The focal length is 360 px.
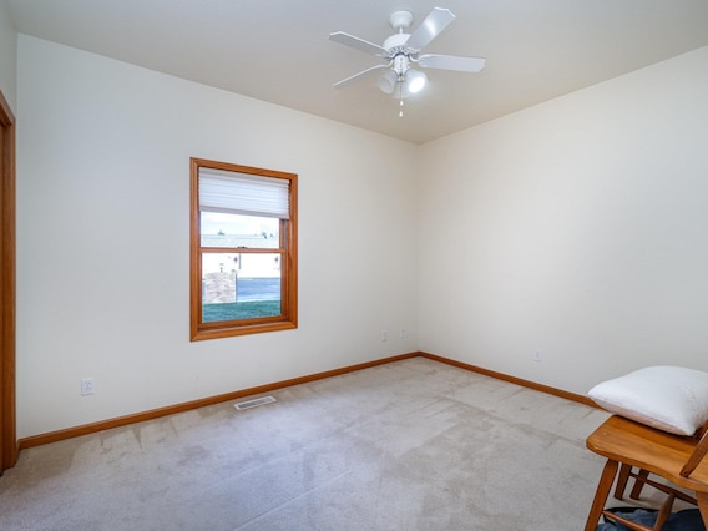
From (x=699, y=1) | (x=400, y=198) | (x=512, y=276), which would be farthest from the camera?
(x=400, y=198)

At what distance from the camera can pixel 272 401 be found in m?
3.19

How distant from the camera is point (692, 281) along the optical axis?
8.79ft

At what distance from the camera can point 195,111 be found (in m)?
3.05

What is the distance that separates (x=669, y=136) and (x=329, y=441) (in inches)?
135

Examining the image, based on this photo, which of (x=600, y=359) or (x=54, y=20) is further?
(x=600, y=359)

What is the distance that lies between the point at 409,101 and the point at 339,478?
3.19 meters

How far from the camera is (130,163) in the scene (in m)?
2.76

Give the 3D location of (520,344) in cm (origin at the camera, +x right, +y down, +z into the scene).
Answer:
(173, 82, 372)

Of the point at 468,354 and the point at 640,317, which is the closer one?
the point at 640,317

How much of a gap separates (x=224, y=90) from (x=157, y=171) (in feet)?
3.19

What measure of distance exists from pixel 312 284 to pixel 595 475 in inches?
108

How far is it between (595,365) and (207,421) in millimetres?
3333

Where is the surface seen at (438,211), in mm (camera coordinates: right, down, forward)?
(1071, -693, 4551)

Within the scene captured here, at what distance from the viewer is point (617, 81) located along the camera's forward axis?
301 centimetres

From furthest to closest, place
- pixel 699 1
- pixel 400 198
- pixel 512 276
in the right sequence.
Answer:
pixel 400 198 > pixel 512 276 > pixel 699 1

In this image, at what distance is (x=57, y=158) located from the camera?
249 cm

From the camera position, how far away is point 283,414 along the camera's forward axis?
294 cm

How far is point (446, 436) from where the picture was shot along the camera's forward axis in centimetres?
259

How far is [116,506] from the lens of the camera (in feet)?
5.98

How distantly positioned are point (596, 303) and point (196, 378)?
358 centimetres

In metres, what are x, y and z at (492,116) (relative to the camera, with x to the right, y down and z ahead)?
(1.47, -1.58, 3.80)

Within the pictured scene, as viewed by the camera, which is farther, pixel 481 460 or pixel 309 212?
pixel 309 212
